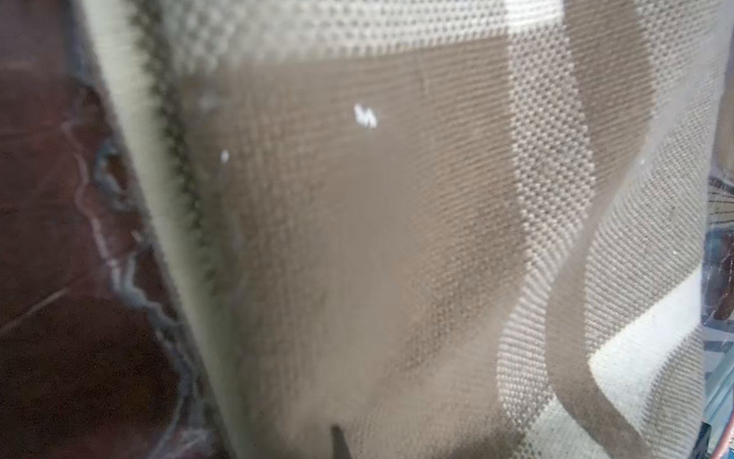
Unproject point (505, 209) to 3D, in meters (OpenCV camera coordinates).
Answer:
(0.034, -0.005, 0.103)

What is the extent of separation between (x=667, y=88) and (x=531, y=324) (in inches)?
3.04

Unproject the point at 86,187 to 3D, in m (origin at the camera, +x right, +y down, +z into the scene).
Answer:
(-0.048, -0.007, 0.058)

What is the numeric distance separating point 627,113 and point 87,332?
0.471 ft

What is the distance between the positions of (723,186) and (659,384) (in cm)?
26.0

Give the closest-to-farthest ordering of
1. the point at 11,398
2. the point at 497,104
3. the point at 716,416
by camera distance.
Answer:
the point at 11,398 < the point at 497,104 < the point at 716,416

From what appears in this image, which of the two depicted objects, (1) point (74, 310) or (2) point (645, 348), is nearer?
(1) point (74, 310)

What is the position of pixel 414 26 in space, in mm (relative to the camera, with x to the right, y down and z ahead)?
(8, -35, 71)

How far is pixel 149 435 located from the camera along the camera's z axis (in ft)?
0.238

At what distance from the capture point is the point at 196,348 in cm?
7.5

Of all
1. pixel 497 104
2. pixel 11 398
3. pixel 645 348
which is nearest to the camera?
pixel 11 398

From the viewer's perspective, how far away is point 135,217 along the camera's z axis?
0.064 meters

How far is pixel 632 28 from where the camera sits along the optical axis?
11.4cm

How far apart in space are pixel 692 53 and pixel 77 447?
0.189 meters

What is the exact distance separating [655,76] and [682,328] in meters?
0.106

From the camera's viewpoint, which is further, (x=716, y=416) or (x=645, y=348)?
(x=716, y=416)

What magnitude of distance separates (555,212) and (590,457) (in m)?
0.086

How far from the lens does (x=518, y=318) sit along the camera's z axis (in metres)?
0.122

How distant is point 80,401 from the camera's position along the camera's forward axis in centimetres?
6.3

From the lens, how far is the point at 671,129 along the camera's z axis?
13.8 cm

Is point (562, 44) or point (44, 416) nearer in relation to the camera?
point (44, 416)

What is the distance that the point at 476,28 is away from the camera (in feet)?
0.274

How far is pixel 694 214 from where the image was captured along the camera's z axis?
0.166m
